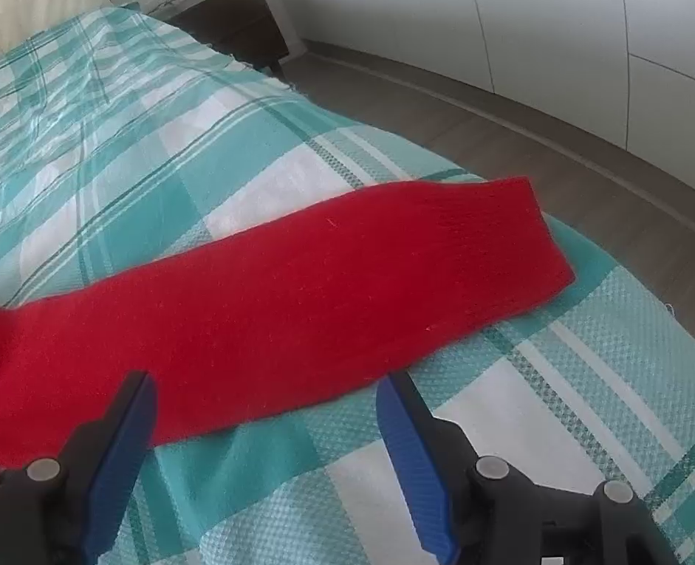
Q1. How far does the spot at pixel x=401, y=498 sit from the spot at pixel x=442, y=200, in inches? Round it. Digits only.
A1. 5

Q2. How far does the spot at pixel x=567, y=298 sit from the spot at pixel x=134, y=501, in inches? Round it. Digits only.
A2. 8

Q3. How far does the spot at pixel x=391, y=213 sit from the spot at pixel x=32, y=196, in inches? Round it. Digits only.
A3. 18

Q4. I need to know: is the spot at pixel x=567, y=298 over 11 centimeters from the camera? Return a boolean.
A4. true

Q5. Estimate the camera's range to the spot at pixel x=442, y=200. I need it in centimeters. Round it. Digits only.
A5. 20

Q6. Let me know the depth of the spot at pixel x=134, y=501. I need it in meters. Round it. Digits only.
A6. 0.17

